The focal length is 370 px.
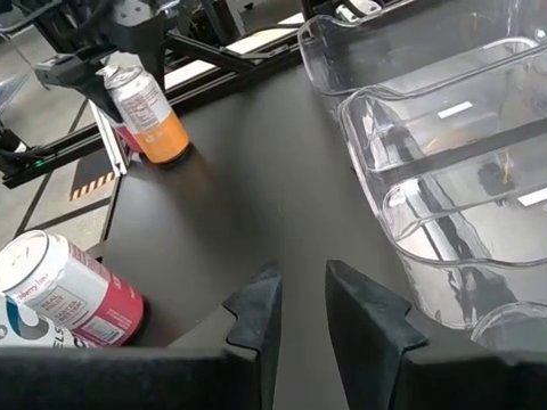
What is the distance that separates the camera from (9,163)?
64.1cm

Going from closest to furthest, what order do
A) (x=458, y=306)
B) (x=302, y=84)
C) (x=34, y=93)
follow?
(x=458, y=306) → (x=302, y=84) → (x=34, y=93)

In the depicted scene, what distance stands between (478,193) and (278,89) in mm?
330

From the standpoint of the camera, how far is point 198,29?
8.509 ft

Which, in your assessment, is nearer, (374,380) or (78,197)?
(374,380)

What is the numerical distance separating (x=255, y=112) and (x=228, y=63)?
0.350 ft

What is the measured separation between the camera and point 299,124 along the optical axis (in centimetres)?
47.3

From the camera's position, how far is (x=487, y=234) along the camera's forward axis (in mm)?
288

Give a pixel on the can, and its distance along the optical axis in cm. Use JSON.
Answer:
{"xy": [148, 114], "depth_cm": 46.5}

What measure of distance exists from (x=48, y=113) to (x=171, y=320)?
11.372ft

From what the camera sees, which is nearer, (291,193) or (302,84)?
(291,193)

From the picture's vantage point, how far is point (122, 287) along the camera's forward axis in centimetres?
33.5

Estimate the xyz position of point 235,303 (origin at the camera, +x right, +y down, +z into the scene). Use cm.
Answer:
(-0.8, 2.0, 7.4)

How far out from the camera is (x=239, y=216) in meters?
0.401

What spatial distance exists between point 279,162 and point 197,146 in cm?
15.0

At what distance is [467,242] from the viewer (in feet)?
0.951

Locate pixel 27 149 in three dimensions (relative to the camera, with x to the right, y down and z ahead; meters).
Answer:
(-0.451, -0.101, 0.667)

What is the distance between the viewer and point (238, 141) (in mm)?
496
